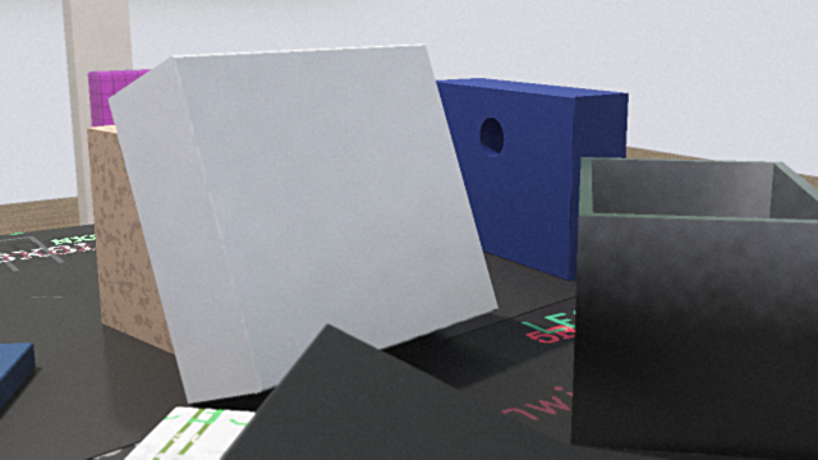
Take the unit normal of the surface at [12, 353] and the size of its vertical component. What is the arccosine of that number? 1°.
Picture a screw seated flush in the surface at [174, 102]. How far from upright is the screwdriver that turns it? 90°.
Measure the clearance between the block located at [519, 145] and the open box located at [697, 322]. 6.4cm.
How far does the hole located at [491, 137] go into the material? 1.0cm.
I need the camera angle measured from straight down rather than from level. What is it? 77°.
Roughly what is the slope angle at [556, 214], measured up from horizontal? 90°.
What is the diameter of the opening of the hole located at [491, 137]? 1.9cm.
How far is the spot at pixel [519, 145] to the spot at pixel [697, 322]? 20.1cm.
